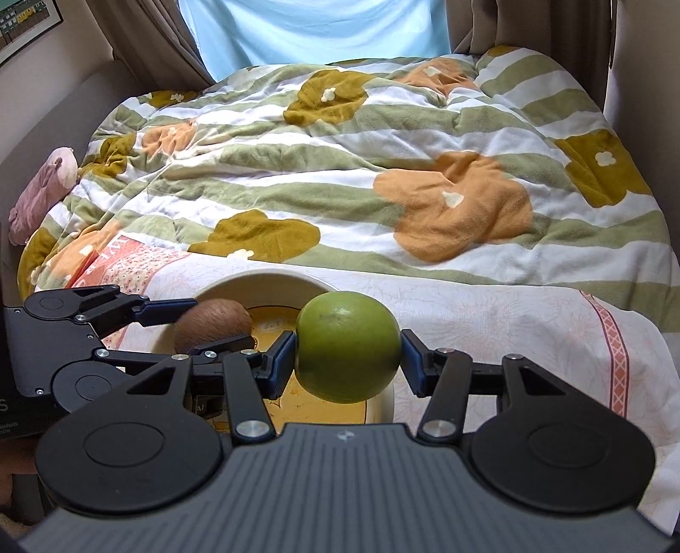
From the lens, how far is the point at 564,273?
1.282 feet

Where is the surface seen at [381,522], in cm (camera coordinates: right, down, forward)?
(0.6, 3.8, 3.4)

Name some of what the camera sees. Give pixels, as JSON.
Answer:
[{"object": "pink plush toy", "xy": [43, 192]}]

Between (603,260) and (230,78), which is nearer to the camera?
(603,260)

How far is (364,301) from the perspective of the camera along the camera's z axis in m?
0.127

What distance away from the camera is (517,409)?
0.058 meters

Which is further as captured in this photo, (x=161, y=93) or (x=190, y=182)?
(x=161, y=93)

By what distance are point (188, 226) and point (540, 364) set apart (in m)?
0.699

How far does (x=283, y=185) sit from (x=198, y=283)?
0.386 meters

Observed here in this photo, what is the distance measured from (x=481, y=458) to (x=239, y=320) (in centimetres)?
20.0

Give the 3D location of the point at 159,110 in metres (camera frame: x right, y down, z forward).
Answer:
(-0.809, -0.663, 1.102)

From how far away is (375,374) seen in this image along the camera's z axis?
0.117m

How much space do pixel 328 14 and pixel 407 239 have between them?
1148 millimetres

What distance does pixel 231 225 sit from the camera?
0.634m

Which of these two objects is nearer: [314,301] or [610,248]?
[314,301]

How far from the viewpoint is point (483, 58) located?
80.4 centimetres

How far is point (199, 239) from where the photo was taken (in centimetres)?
62.9

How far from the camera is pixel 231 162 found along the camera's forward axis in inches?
29.13
